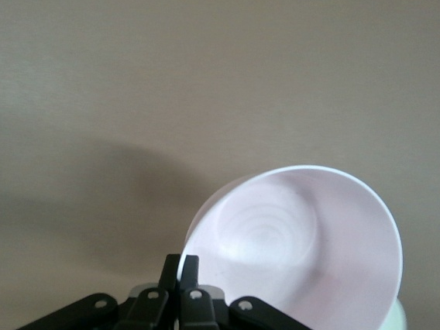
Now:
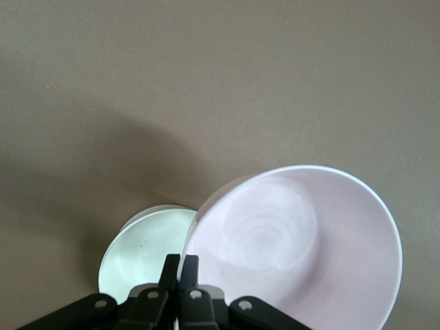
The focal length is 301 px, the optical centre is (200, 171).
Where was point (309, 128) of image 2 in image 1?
[431, 187]
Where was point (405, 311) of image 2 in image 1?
out of view
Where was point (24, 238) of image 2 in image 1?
hidden
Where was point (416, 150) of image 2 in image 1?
out of view
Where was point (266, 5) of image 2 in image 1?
[383, 98]
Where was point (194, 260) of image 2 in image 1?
on the gripper
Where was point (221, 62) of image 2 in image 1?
[354, 151]
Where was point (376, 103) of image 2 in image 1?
out of view
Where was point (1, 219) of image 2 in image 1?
hidden
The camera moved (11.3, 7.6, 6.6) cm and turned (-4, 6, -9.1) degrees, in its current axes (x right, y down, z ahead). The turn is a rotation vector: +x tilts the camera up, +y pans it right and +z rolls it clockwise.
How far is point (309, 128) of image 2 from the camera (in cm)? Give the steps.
Match in image 1: (431, 187)
Lens distortion: small
With the camera's turn undone = (431, 187) rotated by (4, -6, 9.1) degrees = (380, 197)
Disparity in x = 380 - 309 = 71 px
Pixels from centre = 380 - 200 = 180 px
Depth = (focal length * move right - pixels from centre * move ahead) / disparity = (301 * 11.3 - 180 * 6.6) / 71 = (3401.3 - 1188) / 71 = 2213.3 / 71 = 31.2 cm
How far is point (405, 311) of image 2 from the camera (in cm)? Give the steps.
Match in image 1: out of view, so can't triangulate
Estimated depth ~ 39.7 cm
